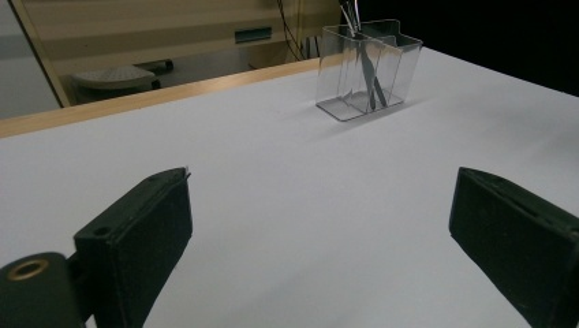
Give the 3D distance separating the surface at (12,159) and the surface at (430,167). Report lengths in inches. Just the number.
16.7
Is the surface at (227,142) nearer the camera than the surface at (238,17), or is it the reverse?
surface at (227,142)
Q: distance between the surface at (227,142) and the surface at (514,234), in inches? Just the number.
11.6
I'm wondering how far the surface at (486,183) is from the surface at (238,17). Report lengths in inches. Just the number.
63.0
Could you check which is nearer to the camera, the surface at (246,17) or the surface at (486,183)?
surface at (486,183)
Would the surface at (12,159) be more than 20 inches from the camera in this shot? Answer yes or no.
No
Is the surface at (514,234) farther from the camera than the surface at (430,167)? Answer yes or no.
No
